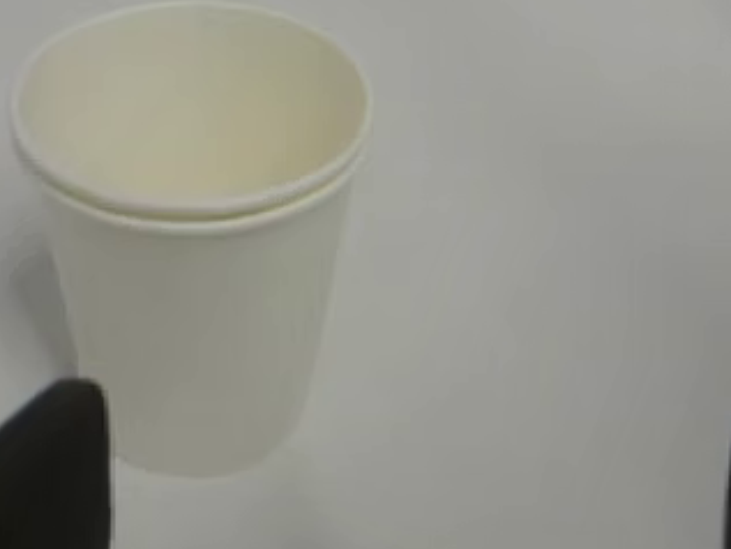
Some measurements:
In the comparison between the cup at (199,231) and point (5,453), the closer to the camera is point (5,453).
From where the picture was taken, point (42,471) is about 4.0 inches away.
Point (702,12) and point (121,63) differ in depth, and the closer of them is point (121,63).
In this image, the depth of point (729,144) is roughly 14.5 inches.
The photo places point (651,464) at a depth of 10.4 inches.
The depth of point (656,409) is 10.9 inches.
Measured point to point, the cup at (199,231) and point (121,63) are 2.6 inches apart.
